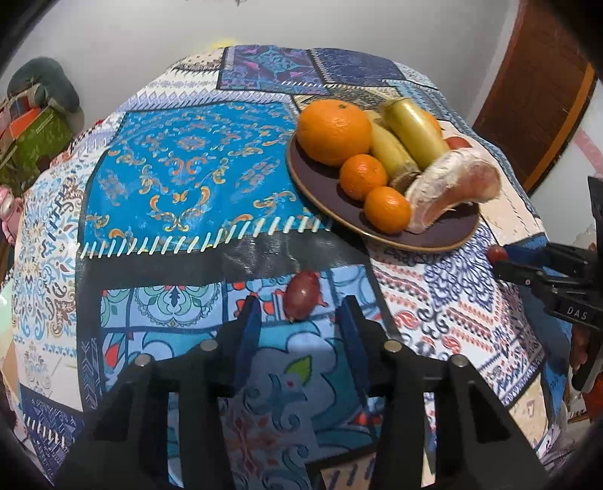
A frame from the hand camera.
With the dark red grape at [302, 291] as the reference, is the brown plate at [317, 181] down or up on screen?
Up.
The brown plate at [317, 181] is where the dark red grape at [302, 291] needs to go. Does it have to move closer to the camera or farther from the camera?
Farther.
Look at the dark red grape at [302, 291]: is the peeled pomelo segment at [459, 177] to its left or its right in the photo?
Right.
